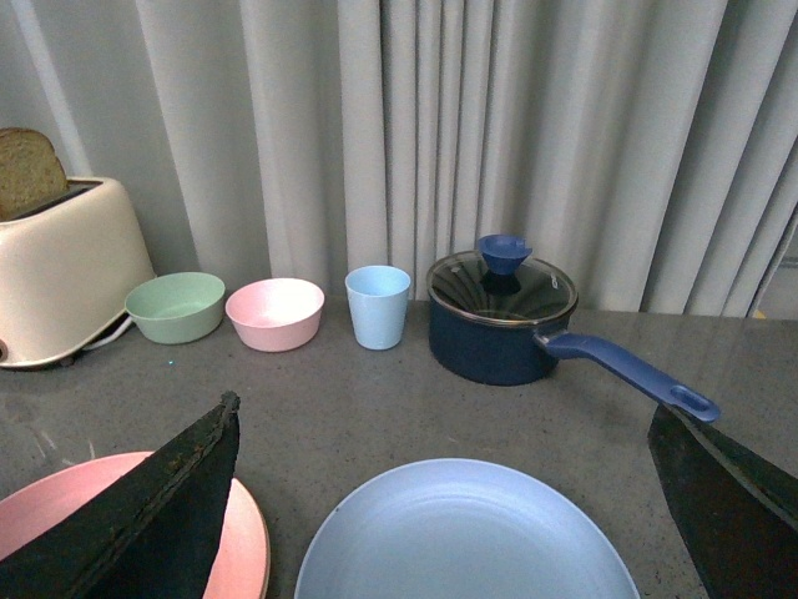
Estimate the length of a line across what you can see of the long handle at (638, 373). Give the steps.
Real span ≈ 15.9 cm
Opposite edges: (550, 335), (719, 408)
Span in the image = √((719 − 550)² + (408 − 335)²) = 184 px
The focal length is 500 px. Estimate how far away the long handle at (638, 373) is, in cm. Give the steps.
Distance = focal length × real span ÷ span in the image = 500 × 15.9 ÷ 184 = 43.2 cm
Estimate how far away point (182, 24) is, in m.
0.550
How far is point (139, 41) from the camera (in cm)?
57.6
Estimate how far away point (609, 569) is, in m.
0.341
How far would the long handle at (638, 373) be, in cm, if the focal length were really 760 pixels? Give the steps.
Distance = focal length × real span ÷ span in the image = 760 × 15.9 ÷ 184 = 65.7 cm
